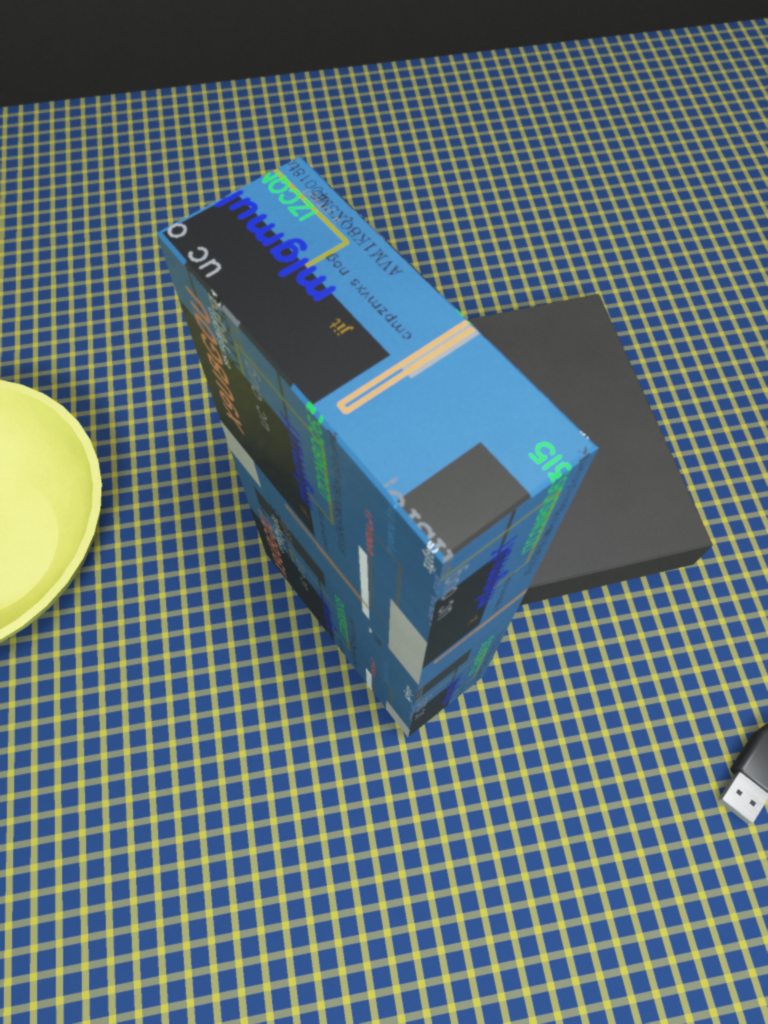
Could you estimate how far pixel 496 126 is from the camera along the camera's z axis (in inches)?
16.65

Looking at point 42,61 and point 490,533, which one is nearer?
point 490,533

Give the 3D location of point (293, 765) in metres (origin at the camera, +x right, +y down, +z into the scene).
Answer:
(-0.032, 0.091, 0.284)

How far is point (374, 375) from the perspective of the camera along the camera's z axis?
0.15 meters

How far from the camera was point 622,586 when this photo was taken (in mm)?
313

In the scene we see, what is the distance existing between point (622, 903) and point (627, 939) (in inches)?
0.42

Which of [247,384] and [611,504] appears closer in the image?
[247,384]

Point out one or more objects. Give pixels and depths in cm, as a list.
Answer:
- box (372,434): 14.1 cm

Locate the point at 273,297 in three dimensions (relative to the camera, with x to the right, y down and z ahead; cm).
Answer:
(-2.1, -4.1, 15.4)

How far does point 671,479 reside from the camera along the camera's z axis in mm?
309

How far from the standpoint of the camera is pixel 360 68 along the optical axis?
0.44m

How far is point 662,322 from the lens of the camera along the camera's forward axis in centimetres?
36.8

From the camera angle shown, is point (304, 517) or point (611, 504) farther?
point (611, 504)

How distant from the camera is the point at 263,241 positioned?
0.524 feet

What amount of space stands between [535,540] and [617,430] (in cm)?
16.8

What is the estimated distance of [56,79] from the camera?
0.55 meters

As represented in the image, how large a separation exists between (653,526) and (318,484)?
0.570ft

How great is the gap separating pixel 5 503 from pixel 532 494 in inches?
10.18
